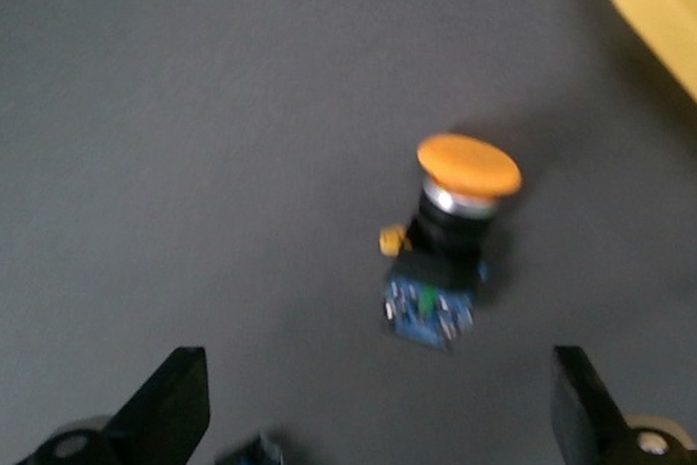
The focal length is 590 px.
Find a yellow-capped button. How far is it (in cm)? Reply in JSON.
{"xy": [465, 164], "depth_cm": 21.7}
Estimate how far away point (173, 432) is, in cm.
13.1
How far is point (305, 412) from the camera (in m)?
0.289
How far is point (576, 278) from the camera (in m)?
0.247
